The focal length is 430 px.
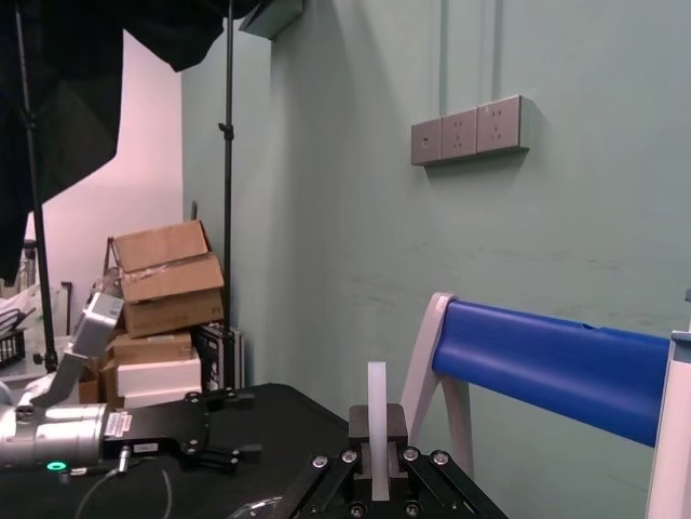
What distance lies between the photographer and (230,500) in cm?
51.4

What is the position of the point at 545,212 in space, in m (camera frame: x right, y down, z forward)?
(0.334, -0.092, 0.722)

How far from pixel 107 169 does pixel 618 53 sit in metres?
2.446

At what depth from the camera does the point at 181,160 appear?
8.305ft

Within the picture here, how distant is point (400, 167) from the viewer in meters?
1.008

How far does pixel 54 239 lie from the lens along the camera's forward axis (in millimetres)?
2244

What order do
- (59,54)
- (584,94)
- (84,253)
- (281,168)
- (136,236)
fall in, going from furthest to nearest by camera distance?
(84,253), (136,236), (281,168), (59,54), (584,94)

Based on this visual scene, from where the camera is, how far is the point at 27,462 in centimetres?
37.4

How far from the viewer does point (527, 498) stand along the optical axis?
774mm

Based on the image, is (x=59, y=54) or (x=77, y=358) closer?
(x=77, y=358)

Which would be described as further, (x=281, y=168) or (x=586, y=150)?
(x=281, y=168)

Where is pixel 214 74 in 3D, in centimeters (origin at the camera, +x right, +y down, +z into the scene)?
(-65.8, -93.4, 205.3)

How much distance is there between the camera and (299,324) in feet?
4.690

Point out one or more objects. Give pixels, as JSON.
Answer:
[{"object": "rod", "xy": [377, 430]}]

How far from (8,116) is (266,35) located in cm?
83.7

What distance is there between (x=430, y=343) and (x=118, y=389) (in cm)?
159.2

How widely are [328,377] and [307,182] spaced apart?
613 millimetres

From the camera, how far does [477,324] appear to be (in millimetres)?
379
